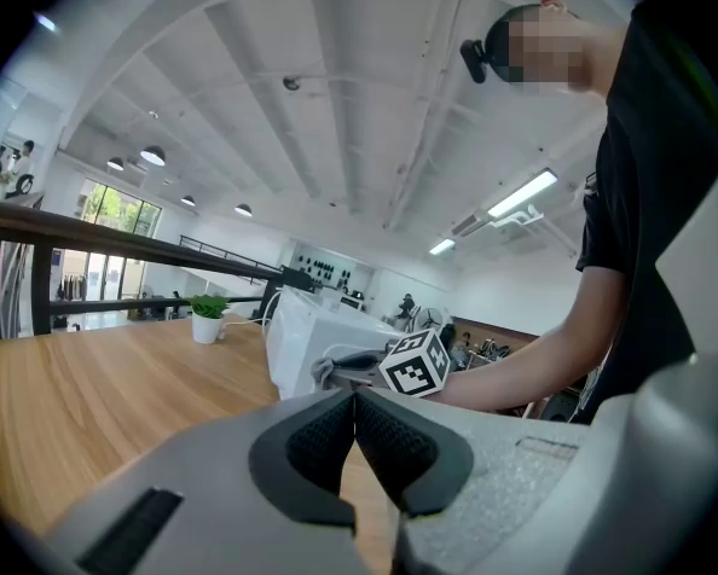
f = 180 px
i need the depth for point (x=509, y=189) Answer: ~89 inches.
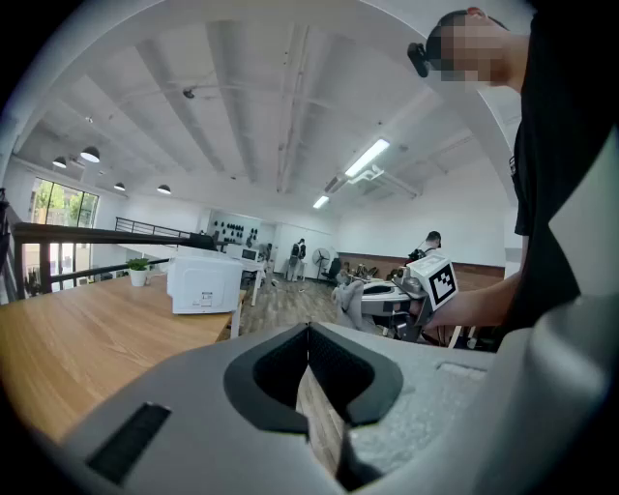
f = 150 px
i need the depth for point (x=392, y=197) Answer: ~136 inches.
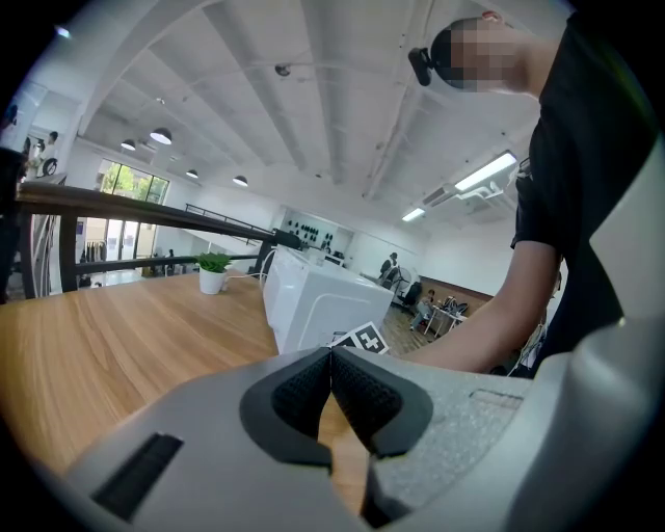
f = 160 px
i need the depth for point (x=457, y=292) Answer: ~125 inches.
